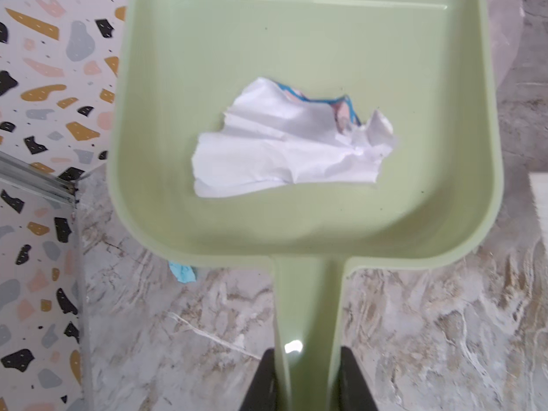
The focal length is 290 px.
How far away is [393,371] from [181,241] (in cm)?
37.1

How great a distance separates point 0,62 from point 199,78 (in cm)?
54.6

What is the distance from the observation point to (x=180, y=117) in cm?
11.5

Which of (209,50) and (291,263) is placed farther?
(209,50)

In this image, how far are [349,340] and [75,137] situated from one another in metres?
0.616

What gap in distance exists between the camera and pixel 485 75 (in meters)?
0.094

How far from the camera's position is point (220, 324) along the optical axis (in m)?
0.465

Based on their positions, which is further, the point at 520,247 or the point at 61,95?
the point at 61,95

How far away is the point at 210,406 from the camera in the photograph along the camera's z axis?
0.430 meters

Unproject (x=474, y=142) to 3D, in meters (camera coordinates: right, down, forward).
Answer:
(0.070, -0.020, 0.094)

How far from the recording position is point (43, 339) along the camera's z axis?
0.548 metres

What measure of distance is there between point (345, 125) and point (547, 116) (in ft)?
1.581

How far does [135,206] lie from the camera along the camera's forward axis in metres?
0.094

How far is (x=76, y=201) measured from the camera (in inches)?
26.96

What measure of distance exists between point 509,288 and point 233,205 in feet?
1.327

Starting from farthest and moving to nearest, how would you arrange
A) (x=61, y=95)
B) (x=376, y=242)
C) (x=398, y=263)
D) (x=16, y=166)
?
(x=16, y=166) > (x=61, y=95) > (x=376, y=242) > (x=398, y=263)

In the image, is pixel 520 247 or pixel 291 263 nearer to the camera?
pixel 291 263

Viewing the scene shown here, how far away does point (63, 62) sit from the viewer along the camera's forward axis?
1.665 feet

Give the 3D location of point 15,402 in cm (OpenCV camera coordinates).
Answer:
(-37.6, 27.1, 47.7)

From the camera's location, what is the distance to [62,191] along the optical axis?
0.691m

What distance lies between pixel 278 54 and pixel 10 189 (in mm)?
706

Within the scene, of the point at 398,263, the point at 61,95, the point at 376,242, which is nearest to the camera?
the point at 398,263

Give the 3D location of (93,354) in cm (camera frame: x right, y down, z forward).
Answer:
(-29.4, 23.0, 52.5)
